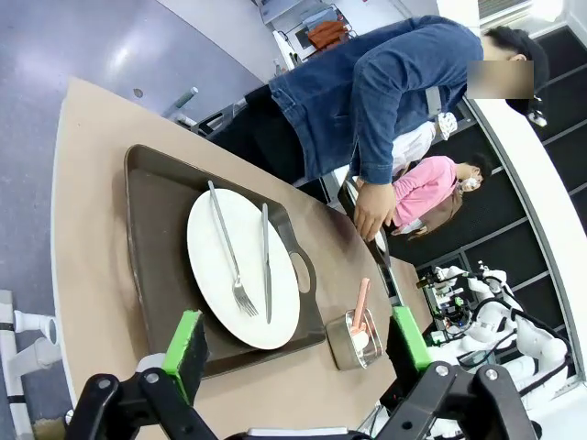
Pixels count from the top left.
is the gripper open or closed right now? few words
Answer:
Open, jaws spread apart.
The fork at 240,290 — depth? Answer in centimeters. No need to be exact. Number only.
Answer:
46
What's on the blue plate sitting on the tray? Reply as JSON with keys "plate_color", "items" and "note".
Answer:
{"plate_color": "white", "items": ["fork", "knife"], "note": "the plate is white, not blue"}
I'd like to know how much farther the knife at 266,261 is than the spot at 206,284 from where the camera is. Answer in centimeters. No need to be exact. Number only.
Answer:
15
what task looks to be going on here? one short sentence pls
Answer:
It looks like a place setting is being laid out or cleared on a tray.
